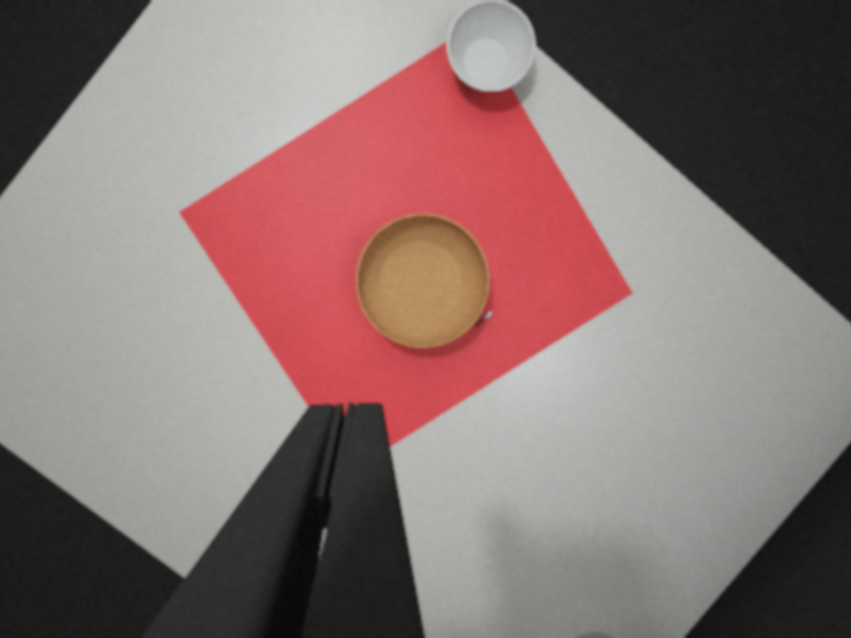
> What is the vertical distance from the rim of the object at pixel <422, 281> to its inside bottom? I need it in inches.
1.3
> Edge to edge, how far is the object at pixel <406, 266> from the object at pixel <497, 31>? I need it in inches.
4.9
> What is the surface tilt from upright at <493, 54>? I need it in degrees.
89
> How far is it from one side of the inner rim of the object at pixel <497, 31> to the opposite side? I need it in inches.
3.1
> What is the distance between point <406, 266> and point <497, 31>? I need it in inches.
9.6
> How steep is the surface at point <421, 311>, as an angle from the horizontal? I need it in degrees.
0
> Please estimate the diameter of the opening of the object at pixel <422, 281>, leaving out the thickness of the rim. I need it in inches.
4.9
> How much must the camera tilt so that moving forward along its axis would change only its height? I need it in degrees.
5
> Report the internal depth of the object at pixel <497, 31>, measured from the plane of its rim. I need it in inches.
1.0
